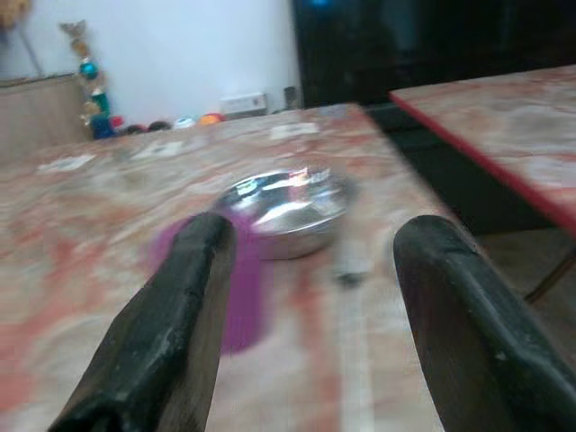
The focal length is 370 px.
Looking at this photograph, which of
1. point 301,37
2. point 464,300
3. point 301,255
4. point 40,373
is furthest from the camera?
point 301,37

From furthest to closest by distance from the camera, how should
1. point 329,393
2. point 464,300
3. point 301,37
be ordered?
point 301,37
point 329,393
point 464,300

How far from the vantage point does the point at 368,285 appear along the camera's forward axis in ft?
0.980

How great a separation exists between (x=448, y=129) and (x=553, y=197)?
0.263 m

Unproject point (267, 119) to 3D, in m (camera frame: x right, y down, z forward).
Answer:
(-0.058, -0.237, 0.902)

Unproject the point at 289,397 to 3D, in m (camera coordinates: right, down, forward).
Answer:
(-0.001, 0.109, 0.219)

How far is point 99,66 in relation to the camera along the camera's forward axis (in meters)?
1.342

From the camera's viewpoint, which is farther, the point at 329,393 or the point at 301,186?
the point at 301,186

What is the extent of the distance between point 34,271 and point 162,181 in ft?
0.800

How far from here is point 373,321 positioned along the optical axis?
0.263 m

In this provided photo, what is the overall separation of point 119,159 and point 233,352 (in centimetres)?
64.4

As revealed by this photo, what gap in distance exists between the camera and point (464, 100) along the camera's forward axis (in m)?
0.752

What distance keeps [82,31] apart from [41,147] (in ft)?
1.484

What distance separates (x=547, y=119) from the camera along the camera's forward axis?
1.868 feet

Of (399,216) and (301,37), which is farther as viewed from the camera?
(301,37)

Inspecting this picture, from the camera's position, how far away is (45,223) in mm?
515

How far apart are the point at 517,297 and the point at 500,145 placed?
0.506m

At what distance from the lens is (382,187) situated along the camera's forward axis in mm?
460

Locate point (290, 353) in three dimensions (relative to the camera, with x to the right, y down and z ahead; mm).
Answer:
(-1, 93, 248)

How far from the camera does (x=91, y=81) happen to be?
134.4cm

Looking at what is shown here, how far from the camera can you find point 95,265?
1.282 ft

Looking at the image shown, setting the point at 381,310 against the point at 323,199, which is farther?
the point at 323,199

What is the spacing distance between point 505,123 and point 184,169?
0.534 metres
